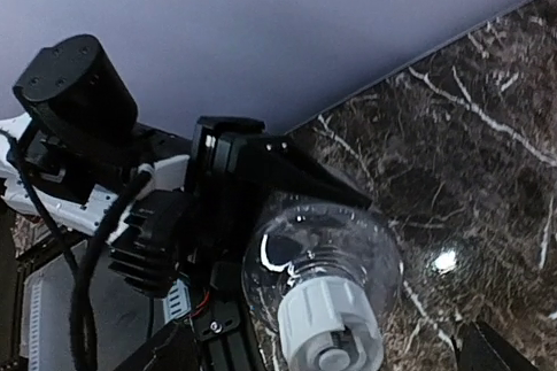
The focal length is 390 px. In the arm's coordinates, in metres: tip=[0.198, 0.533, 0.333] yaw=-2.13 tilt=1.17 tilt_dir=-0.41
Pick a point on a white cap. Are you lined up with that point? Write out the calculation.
White cap: at (329, 327)
Where the gripper would land if lowered straight down: (351, 356)
Error right in the image: about -0.003 m
Error up in the image: about 0.007 m
Image right, in the arm's axes = (cos(yaw), sin(yaw)) = (cos(-2.13), sin(-2.13)) = (-0.531, -0.848)
Image up, in the arm's axes = (-sin(yaw), cos(yaw)) = (0.848, -0.531)
Move = error right * image right + error up * image up = -0.003 * (-0.531, -0.848) + 0.007 * (0.848, -0.531) = (0.008, -0.001) m
Target = tip + move = (0.198, 0.533) + (0.008, -0.001) = (0.206, 0.532) m
Distance to move = sqrt(0.008^2 + (-0.001)^2) = 0.008 m
Lined up (within 0.02 m)? 0.008 < 0.02, so yes
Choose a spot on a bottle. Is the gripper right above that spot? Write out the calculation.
Bottle: at (323, 268)
Where the gripper would land if lowered straight down: (351, 356)
Error right in the image: about -0.013 m
Error up in the image: about 0.036 m
Image right, in the arm's axes = (cos(yaw), sin(yaw)) = (cos(-2.13), sin(-2.13)) = (-0.531, -0.848)
Image up, in the arm's axes = (-sin(yaw), cos(yaw)) = (0.848, -0.531)
Move = error right * image right + error up * image up = -0.013 * (-0.531, -0.848) + 0.036 * (0.848, -0.531) = (0.037, -0.008) m
Target = tip + move = (0.198, 0.533) + (0.037, -0.008) = (0.235, 0.525) m
Distance to move = sqrt(0.037^2 + (-0.008)^2) = 0.038 m
Lined up (within 0.02 m)? 0.038 >= 0.02, so no
